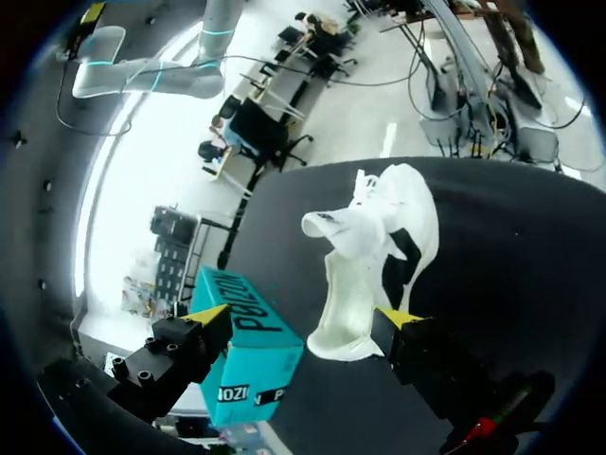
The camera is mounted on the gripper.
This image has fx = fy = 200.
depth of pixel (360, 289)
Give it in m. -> 0.215 m
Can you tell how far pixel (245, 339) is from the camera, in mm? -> 300 mm
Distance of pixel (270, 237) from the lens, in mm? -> 603 mm
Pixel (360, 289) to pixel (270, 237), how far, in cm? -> 42.5 cm
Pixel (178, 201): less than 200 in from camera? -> yes
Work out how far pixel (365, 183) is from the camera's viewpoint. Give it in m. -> 0.249 m
